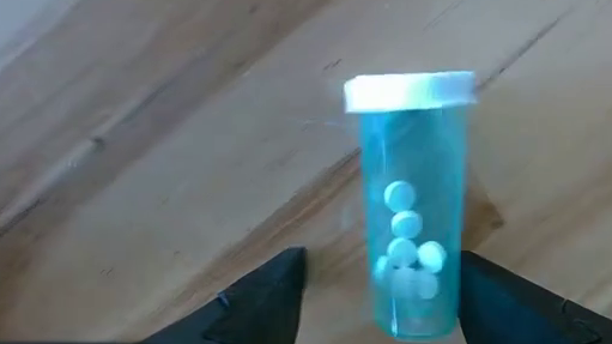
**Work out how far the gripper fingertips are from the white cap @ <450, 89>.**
0.055 metres

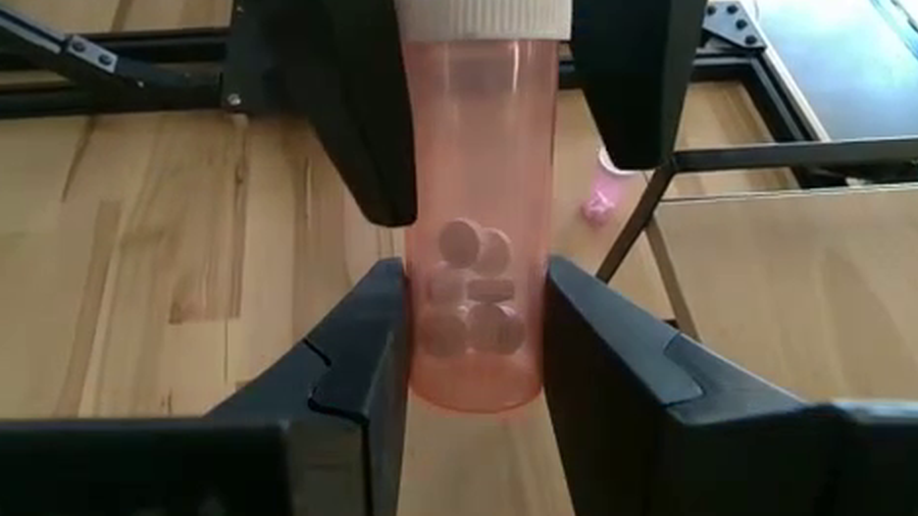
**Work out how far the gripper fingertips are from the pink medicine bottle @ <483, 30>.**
0.044 metres

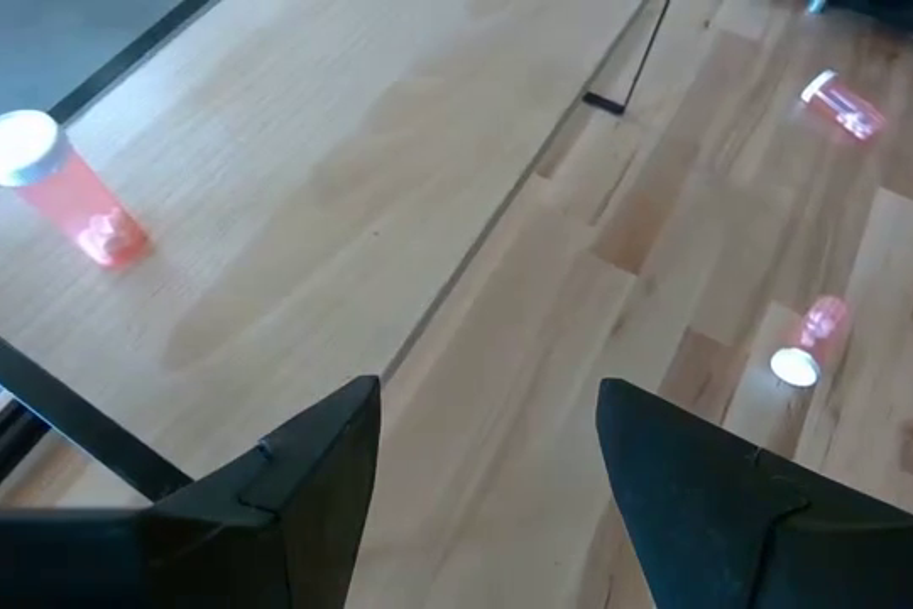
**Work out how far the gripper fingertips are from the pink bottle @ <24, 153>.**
0.171 metres

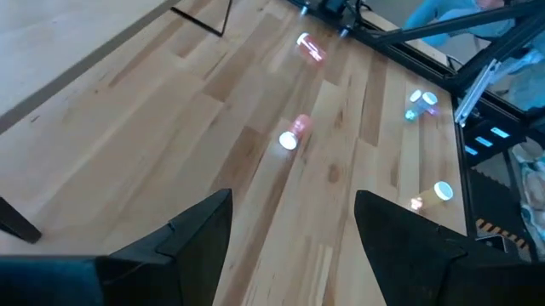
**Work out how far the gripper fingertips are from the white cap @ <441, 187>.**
0.365 metres

